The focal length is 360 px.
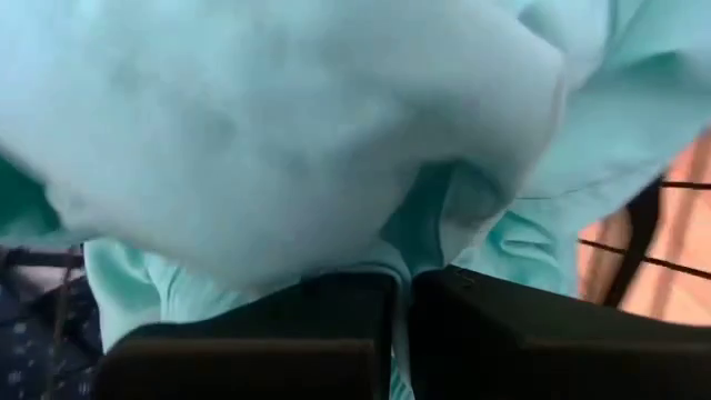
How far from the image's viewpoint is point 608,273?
206 mm

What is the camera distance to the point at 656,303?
20.5 centimetres

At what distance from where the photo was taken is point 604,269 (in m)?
0.21

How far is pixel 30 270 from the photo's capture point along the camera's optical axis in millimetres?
182

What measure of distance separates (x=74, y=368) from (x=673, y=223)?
0.33 metres

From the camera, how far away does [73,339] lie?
0.18 meters

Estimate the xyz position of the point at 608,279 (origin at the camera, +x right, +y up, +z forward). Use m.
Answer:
(0.146, -0.045, 0.207)

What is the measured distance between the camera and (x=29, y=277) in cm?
18.2

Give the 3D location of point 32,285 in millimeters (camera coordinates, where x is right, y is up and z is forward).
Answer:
(-166, -42, 182)

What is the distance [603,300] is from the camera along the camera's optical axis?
8.16 inches

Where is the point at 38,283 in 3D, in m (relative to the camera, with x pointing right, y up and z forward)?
(-0.163, -0.042, 0.182)

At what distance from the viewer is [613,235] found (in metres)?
0.20

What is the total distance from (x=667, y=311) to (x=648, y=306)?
0.01m

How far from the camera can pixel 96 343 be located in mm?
183
